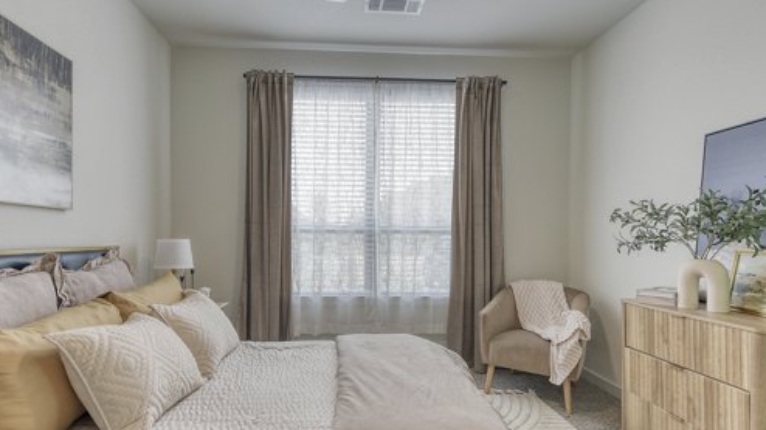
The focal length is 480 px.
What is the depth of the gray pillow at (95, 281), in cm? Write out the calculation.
Opposite edges: (57, 291), (130, 269)
True span ≈ 37.6 cm
Apparent span = sqrt((130 - 57)^2 + (291 - 269)^2) = 76 px
Distance from the camera = focal length * true span / apparent span = 480 * 37.6 / 76 = 237.5 cm
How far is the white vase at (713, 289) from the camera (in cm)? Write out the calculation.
Opposite edges: (676, 287), (731, 287)
True span ≈ 26.8 cm
Apparent span = 731 - 676 = 55 px
Distance from the camera = focal length * true span / apparent span = 480 * 26.8 / 55 = 233.9 cm
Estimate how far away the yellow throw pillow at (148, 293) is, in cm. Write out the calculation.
Opposite edges: (116, 307), (181, 284)
True span ≈ 34.9 cm
Apparent span = sqrt((181 - 116)^2 + (307 - 284)^2) = 69 px
Distance from the camera = focal length * true span / apparent span = 480 * 34.9 / 69 = 242.8 cm
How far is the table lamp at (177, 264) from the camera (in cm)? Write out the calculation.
Opposite edges: (185, 238), (185, 287)
True span ≈ 34.8 cm
Apparent span = 287 - 238 = 49 px
Distance from the camera = focal length * true span / apparent span = 480 * 34.8 / 49 = 340.9 cm
